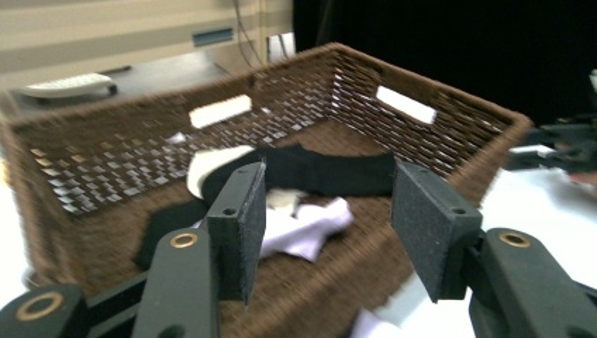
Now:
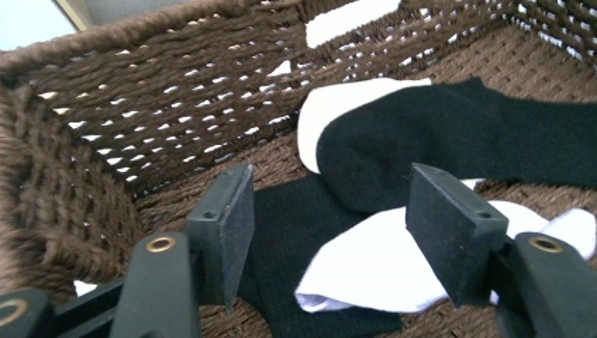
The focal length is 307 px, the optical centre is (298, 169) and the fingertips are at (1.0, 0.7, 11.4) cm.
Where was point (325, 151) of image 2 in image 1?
[207, 186]
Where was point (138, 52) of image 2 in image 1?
[89, 122]
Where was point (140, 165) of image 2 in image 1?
[77, 196]
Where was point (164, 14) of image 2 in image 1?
[107, 104]
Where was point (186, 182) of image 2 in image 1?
[110, 212]
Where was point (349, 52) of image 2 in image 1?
[220, 130]
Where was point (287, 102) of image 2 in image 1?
[181, 157]
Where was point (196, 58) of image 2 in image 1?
[121, 127]
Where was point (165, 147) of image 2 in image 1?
[96, 184]
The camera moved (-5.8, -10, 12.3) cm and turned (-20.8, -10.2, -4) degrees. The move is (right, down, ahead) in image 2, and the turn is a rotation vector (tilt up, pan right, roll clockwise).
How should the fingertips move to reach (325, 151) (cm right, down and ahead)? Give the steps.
Same point in image 1: (207, 186)
Lens distortion: small
Corrected for the turn = (207, 186) rotated by (20.8, 10.2, 4) degrees = (265, 68)
Parallax in y = 68 - 151 = -83 px
Pixels from centre = 68 - 169 = -101 px
Depth = (focal length * move down - pixels from centre * move ahead) / parallax = (307 * (-10) - (-101) * 12.3) / (-83) = (-3070 - (-1242.3)) / (-83) = -1827.7 / (-83) = 22.0 cm
Right of the camera = (x - centre x) * depth / focal length = (325 - 298) * 22.0 / 307 = 1.9 cm
Down from the camera = (y - centre y) * depth / focal length = (151 - 169) * 22.0 / 307 = -1.3 cm
Offset = (right, down, depth) - fingertips = (1.9, -1.3, 22.0) - (1.0, 0.7, 11.4) = (0.9, -2.0, 10.6) cm
Between the fingers? no
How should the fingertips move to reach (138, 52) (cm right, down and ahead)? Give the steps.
Same point in image 1: (89, 122)
Lens distortion: small
Corrected for the turn = (89, 122) rotated by (20.8, 10.2, 4) degrees = (147, -7)
Parallax in y = -7 - 52 = -59 px
Pixels from centre = -7 - 169 = -176 px
Depth = (focal length * move down - pixels from centre * move ahead) / parallax = (307 * (-10) - (-176) * 12.3) / (-59) = (-3070 - (-2164.8)) / (-59) = -905.2 / (-59) = 15.3 cm
Right of the camera = (x - centre x) * depth / focal length = (138 - 298) * 15.3 / 307 = -8.0 cm
Down from the camera = (y - centre y) * depth / focal length = (52 - 169) * 15.3 / 307 = -5.8 cm
Offset = (right, down, depth) - fingertips = (-8.0, -5.8, 15.3) - (1.0, 0.7, 11.4) = (-9.0, -6.5, 3.9) cm
Between the fingers? no
